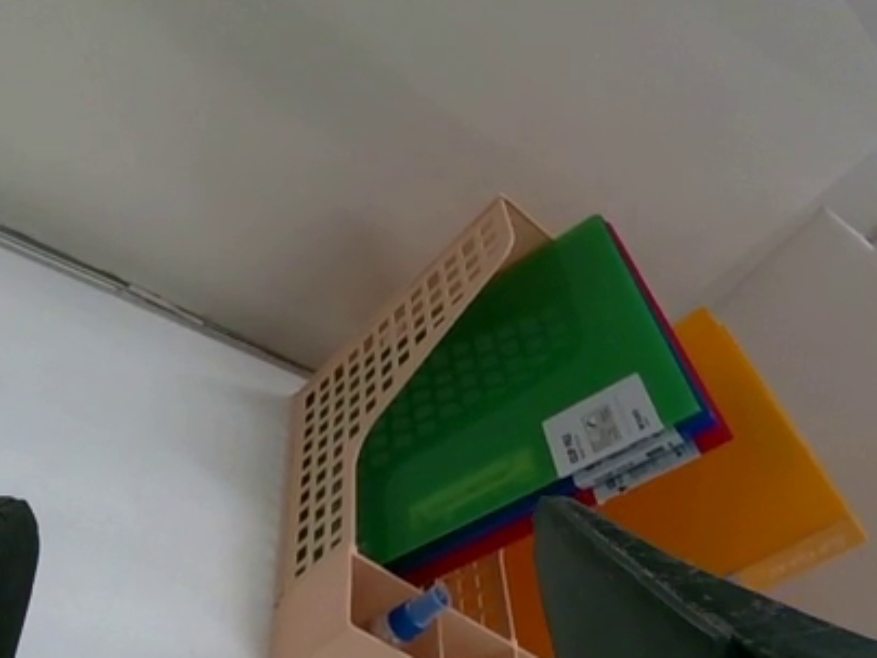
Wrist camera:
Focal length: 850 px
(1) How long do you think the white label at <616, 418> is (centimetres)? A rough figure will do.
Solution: 7 cm
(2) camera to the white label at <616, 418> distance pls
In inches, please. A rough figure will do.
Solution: 22 in
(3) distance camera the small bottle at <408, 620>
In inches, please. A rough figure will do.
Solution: 21 in
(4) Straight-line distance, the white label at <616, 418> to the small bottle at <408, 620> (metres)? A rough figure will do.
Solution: 0.19 m
